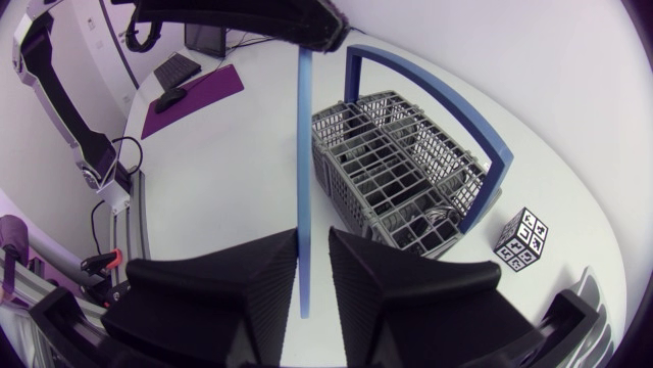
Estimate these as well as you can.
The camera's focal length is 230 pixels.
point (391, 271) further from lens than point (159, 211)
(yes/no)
no

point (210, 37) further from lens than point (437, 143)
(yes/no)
yes

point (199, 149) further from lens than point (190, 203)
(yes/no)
yes

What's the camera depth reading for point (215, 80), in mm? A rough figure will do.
682 mm

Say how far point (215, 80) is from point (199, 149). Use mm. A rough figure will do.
344 mm

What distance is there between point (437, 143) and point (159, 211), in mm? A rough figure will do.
481 mm

